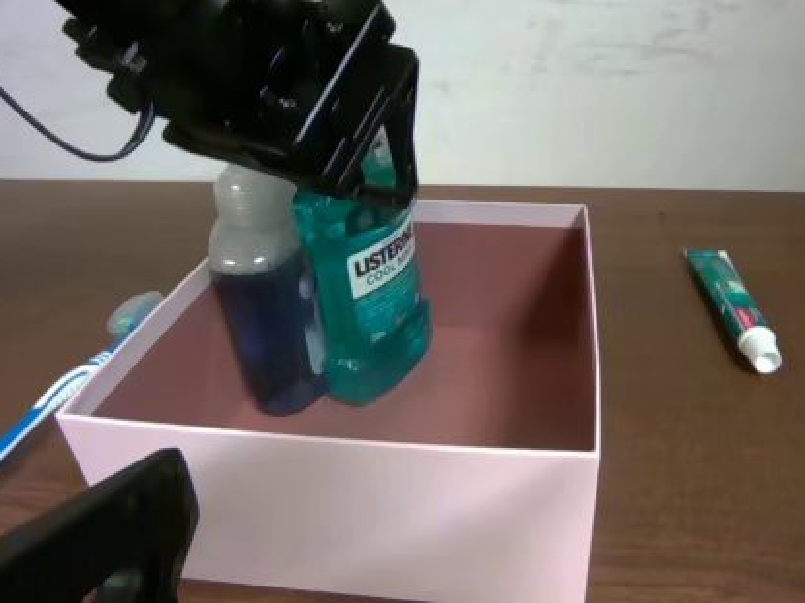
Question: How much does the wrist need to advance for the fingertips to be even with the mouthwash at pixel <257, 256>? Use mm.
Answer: 207

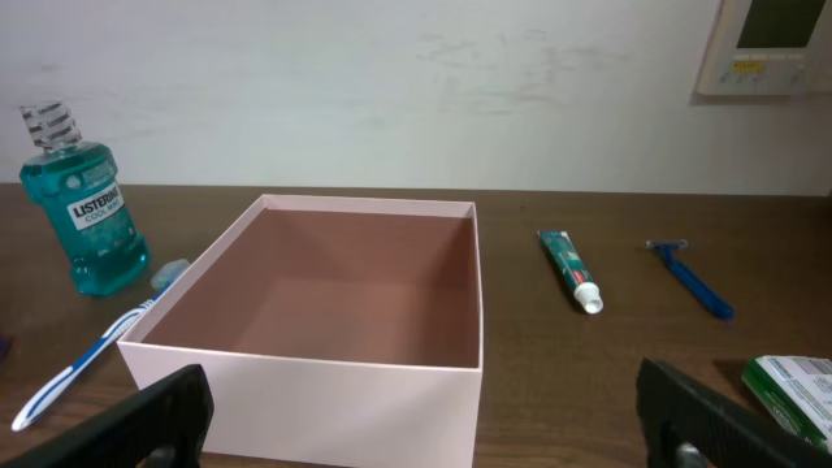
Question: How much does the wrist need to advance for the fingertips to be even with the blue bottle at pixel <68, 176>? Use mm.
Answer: 272

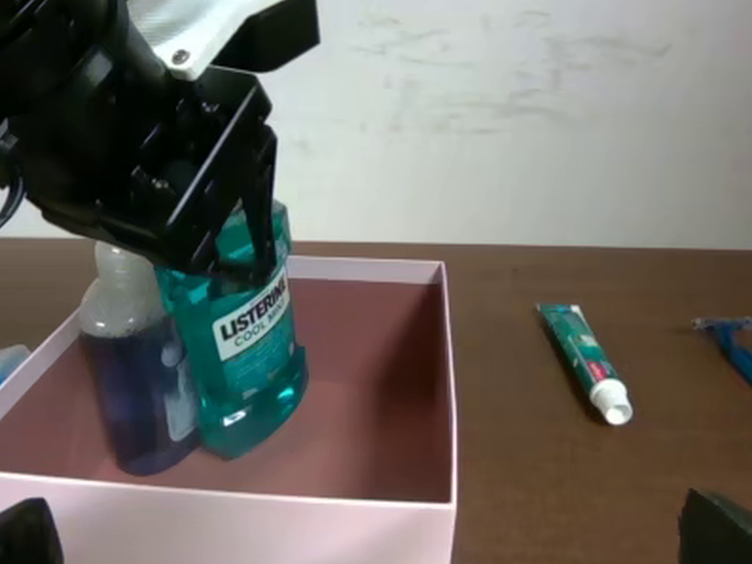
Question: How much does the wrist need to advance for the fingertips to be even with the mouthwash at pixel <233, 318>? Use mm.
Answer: 197

